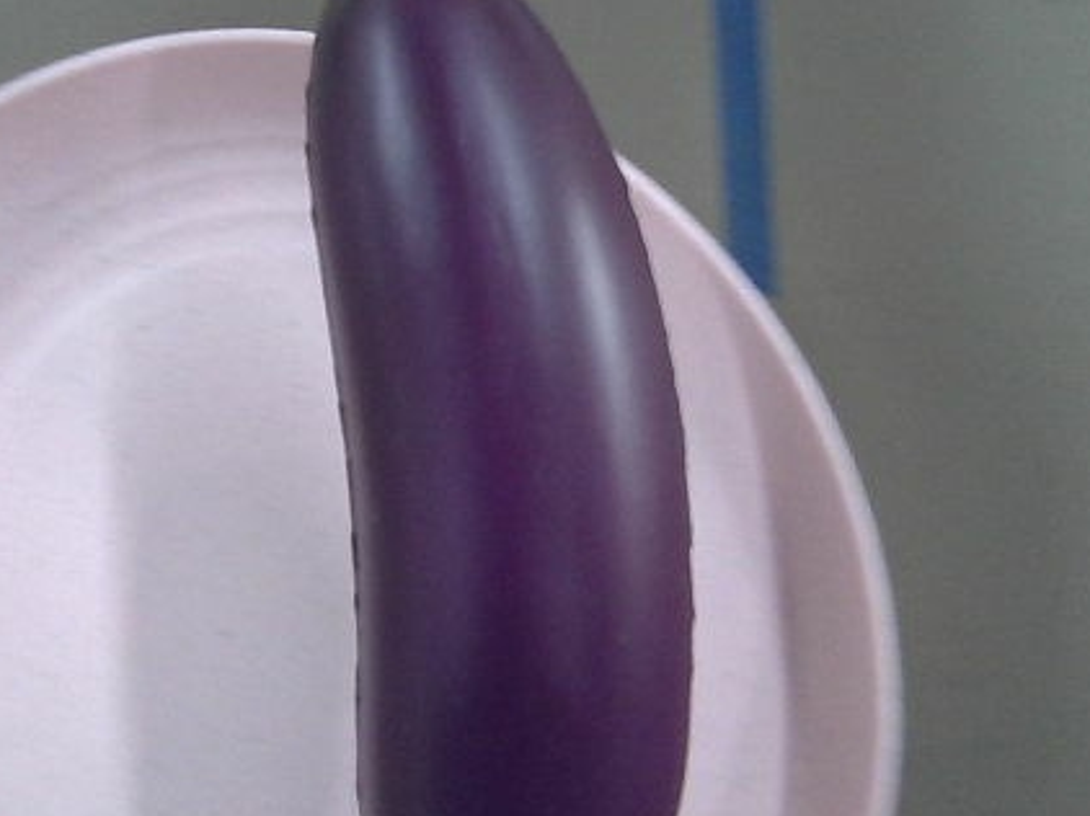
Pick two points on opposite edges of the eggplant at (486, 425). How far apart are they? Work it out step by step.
Physical size ≈ 4.1 cm
Edges: (344, 430), (679, 420)
Apparent size = √((679 − 344)² + (430 − 420)²) = 335 px
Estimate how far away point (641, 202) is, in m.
0.222
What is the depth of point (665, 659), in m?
0.138
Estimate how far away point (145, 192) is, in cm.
25.1
